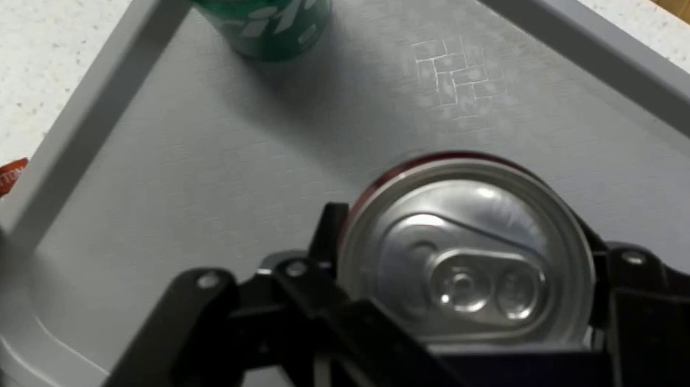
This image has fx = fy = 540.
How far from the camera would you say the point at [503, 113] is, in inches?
10.9 in

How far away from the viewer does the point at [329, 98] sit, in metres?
0.275 m

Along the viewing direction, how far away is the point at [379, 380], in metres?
0.083 m

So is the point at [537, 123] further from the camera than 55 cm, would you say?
No

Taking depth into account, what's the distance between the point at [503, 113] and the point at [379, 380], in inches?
8.7 in

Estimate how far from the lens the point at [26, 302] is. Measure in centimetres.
27.7 cm

